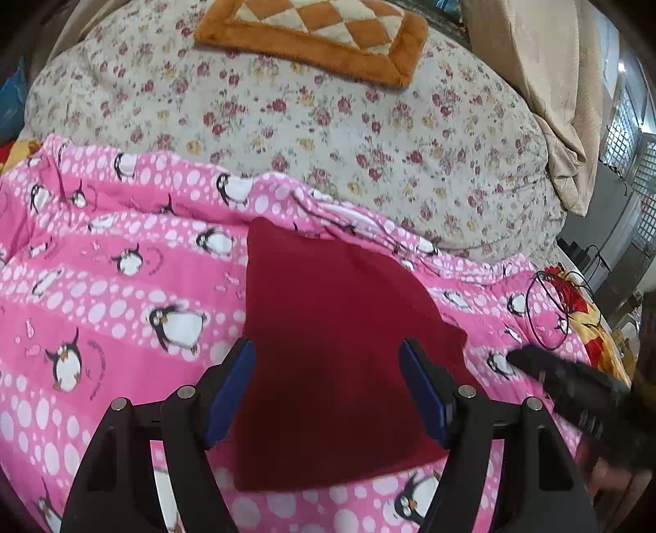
the point at (416, 128) depth = 391 millimetres
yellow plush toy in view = Nope
floral quilt pixel = (328, 123)
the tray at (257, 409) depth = Not in frame
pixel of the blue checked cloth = Not found
